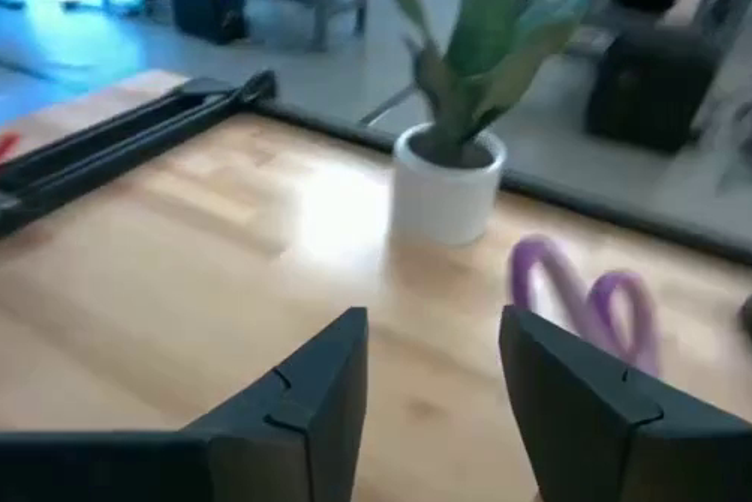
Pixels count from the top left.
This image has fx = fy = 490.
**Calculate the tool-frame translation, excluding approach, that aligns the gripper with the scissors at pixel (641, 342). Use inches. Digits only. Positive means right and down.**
[6.9, 5.6]

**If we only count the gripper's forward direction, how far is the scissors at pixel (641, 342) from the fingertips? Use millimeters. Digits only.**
226

